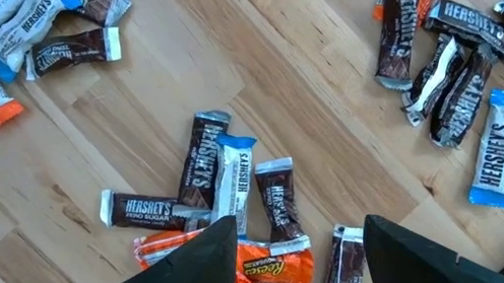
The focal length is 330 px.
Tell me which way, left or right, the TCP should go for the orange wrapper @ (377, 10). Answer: Right for the orange wrapper @ (377, 10).
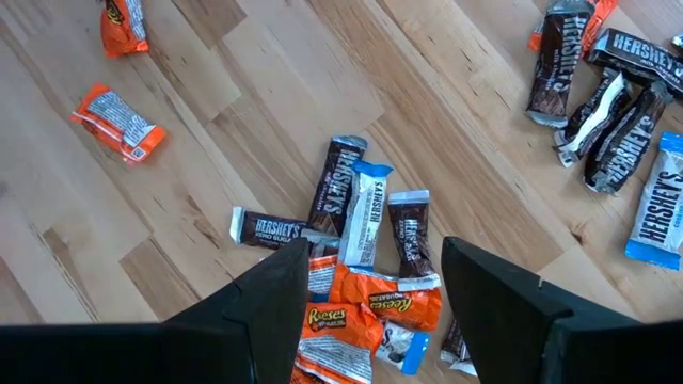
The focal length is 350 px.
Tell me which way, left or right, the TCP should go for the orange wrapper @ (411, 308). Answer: Right for the orange wrapper @ (411, 308).
